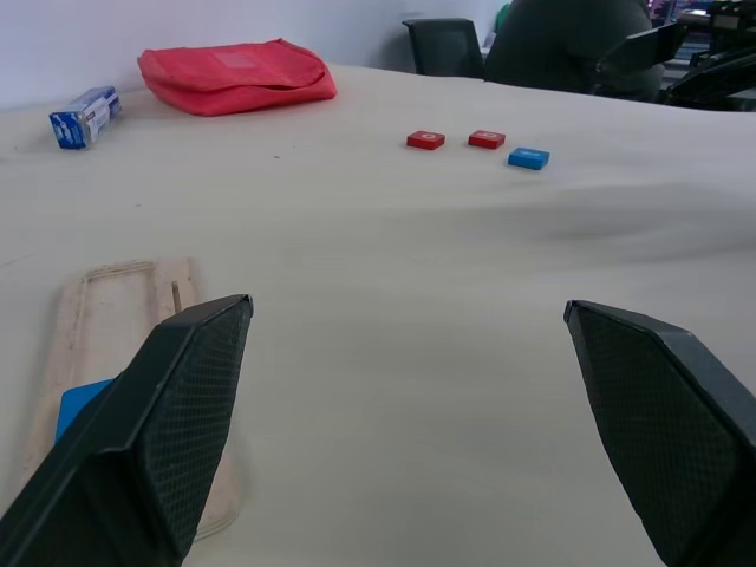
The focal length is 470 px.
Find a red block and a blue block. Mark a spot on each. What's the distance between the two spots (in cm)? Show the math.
Red block: at (427, 141), depth ≈ 46.7 cm
Blue block: at (526, 158), depth ≈ 41.4 cm
Gap in the image plane ≈ 9.0 cm
Depth gap = 46.7 − 41.4 = 5.3 cm
Distance = √(gap in the image plane² + depth gap²) = √(9.0² + 5.3²) = 10.4 cm
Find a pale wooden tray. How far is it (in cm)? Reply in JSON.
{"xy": [113, 304], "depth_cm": 22.8}
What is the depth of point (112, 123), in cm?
54.9
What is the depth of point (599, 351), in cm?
8.9
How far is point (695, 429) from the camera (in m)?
0.063
